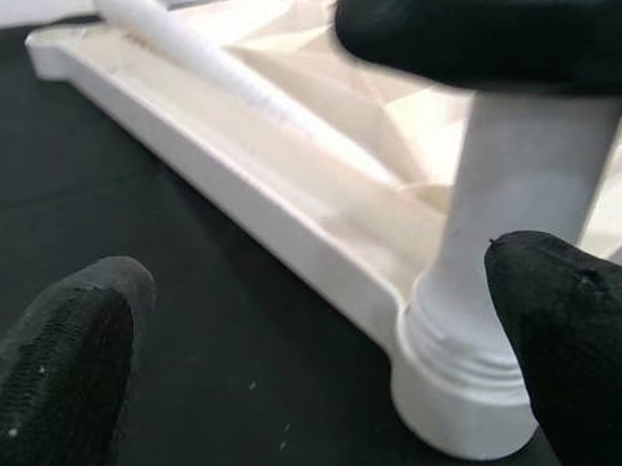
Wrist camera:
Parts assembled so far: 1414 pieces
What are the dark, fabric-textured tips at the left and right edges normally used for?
gripping objects
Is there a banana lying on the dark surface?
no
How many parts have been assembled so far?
1414 pieces
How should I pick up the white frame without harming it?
hold it gently by its sturdy rim
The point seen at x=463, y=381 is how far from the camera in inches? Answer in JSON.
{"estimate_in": 6}
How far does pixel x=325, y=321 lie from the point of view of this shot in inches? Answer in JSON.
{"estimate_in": 9}
